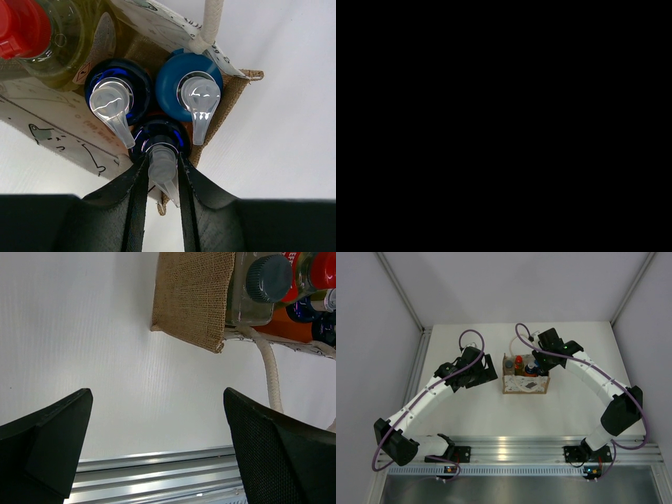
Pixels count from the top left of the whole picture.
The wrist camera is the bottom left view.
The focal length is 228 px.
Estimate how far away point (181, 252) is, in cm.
25.1
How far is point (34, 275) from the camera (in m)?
0.267
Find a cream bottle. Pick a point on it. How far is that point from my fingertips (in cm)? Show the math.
Where the fingertips would meet: pixel (155, 394), depth ≈ 14.9 cm
Cream bottle: pixel (268, 278), depth ≈ 16.7 cm
Ahead = object depth − fingertip depth = 16.7 − 14.9 = 1.8 cm
Right of the fingertips ≈ 8.4 cm
Down from the fingertips ≈ -8.3 cm
Total distance = √(ahead² + right² + down²) = √(1.8² + 8.4² + (-8.3)²) = 11.9 cm
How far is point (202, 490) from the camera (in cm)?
45.6
